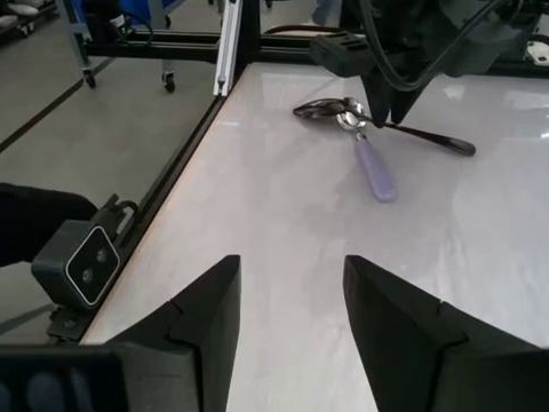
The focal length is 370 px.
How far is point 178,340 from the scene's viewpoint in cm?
6.0

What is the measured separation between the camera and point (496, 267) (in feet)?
0.932

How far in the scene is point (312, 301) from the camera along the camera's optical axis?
26.2 centimetres

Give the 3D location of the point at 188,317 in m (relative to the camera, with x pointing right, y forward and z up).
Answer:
(-0.016, 0.068, -0.021)

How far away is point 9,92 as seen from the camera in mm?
2514

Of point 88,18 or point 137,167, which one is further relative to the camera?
point 137,167

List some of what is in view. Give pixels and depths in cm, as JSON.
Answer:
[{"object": "lilac handle", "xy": [375, 173], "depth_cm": 36.8}, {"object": "black spoon", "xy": [424, 136], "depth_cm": 40.9}]

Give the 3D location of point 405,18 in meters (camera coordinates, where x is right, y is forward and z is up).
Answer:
(0.105, 0.304, 0.150)

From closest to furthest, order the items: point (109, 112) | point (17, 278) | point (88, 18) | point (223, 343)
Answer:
1. point (223, 343)
2. point (88, 18)
3. point (17, 278)
4. point (109, 112)

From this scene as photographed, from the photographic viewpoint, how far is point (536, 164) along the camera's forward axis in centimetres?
38.1

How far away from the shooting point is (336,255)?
0.293m

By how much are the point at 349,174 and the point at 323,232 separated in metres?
0.086

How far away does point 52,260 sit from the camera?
0.220m

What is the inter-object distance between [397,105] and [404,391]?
345 millimetres

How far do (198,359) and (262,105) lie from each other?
44.8 centimetres

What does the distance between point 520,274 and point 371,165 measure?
159 millimetres

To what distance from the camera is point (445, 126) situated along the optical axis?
0.437 m

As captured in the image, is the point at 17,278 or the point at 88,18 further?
the point at 17,278
